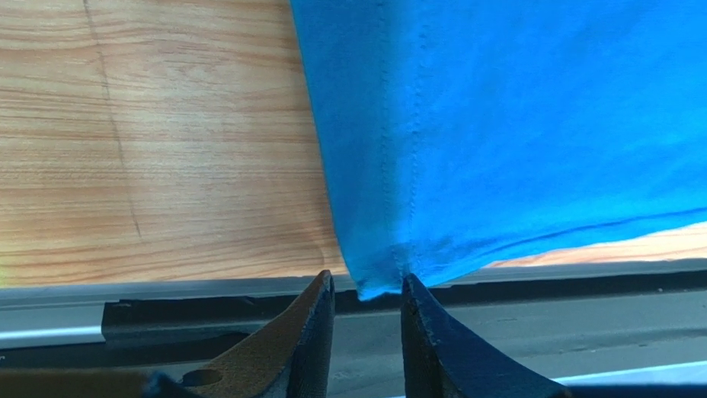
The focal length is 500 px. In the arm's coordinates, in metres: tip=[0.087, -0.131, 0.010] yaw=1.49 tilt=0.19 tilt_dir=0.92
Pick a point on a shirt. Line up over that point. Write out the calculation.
Shirt: at (561, 86)
Spot straight below the gripper: (365, 276)
Offset right in the image ≈ 0.041 m
Offset up in the image ≈ 0.067 m
Image right, in the arm's axes = (cos(yaw), sin(yaw)) = (cos(1.49), sin(1.49)) = (0.081, 0.997)
Image up, in the arm's axes = (-sin(yaw), cos(yaw)) = (-0.997, 0.081)
Move = offset right × image right + offset up × image up = 0.041 × (0.081, 0.997) + 0.067 × (-0.997, 0.081) = (-0.063, 0.046) m
Target = tip + move = (0.087, -0.131) + (-0.063, 0.046) = (0.024, -0.085) m
Distance to move = √((-0.063)² + 0.046²) = 0.078 m
Lined up already (within 0.02 m)? 0.078 ≥ 0.02, so no
